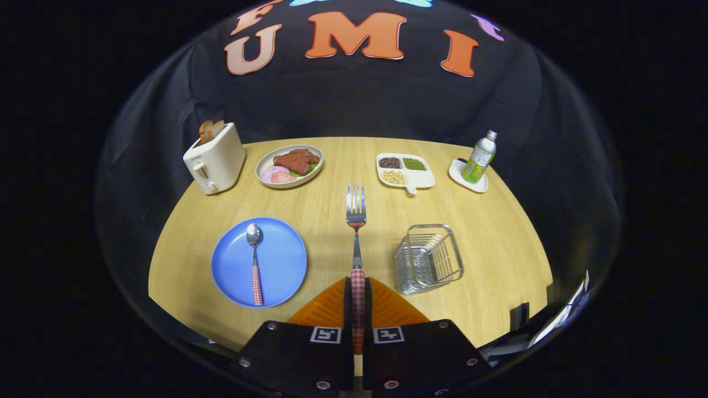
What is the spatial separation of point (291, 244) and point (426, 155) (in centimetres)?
51.9

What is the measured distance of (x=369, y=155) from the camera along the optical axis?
22.05 inches

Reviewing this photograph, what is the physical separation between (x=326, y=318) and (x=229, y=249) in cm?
33.1

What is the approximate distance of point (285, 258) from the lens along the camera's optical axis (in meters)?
0.30

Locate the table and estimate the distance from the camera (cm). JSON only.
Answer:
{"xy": [498, 237], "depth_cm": 33.2}

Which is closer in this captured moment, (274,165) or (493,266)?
(493,266)

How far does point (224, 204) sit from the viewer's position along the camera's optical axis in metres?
0.40

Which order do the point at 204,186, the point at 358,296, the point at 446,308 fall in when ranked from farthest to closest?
the point at 204,186
the point at 446,308
the point at 358,296

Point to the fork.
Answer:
[356, 221]

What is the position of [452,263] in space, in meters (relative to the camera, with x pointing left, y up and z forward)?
(-0.173, -0.122, 0.285)

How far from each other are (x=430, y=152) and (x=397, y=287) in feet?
1.73

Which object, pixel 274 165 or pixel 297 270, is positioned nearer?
pixel 297 270

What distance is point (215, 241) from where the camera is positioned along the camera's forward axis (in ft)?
1.03

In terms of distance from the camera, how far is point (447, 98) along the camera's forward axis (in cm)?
53.9

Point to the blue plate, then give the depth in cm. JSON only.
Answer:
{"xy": [287, 260], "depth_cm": 29.8}

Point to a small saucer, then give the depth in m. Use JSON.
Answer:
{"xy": [477, 187], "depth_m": 0.450}

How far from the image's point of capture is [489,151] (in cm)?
35.7

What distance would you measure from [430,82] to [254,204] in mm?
765

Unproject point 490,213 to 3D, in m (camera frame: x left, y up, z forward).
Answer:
(-0.350, -0.022, 0.386)

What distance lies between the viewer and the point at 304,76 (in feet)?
1.61

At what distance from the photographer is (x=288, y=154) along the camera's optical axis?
510 millimetres
